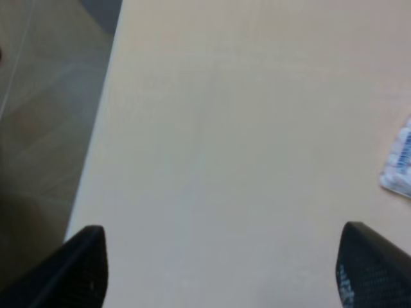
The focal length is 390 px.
- Which way to the pale pill bottle located at (399, 164) from the tool tip, left or right?
= right
- How much farther forward along the gripper's axis is the pale pill bottle located at (399, 164) than the fingertips in inches? Roughly is fine. Digits only.
= 7
